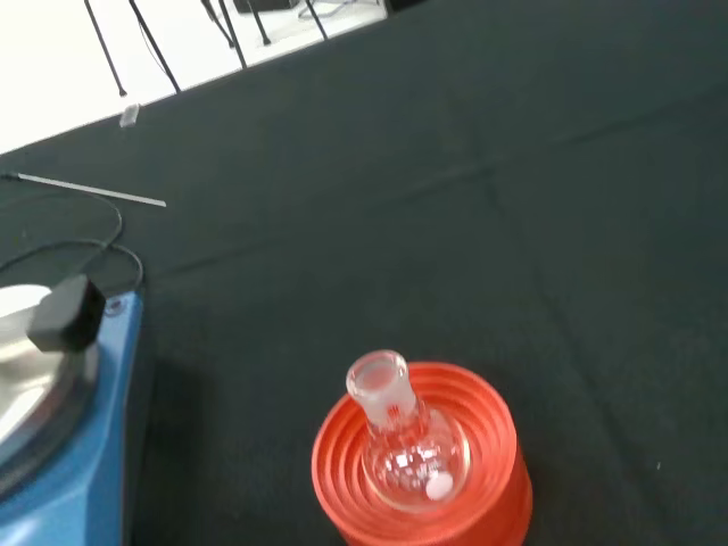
the spot at pixel (542, 97) depth (from camera) = 0.582 m
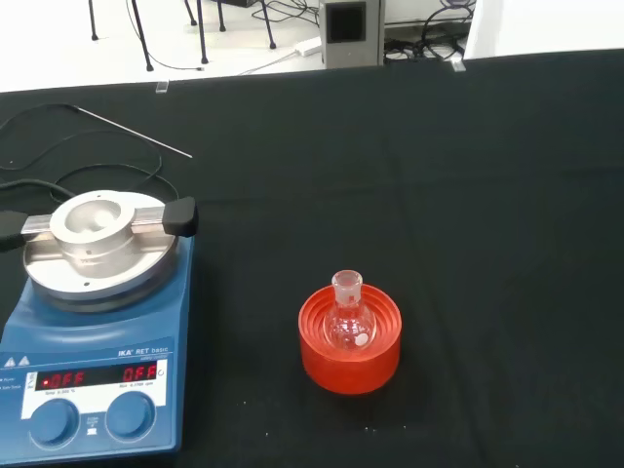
the round-bottom flask near (349, 320) depth (from camera) = 0.533 m
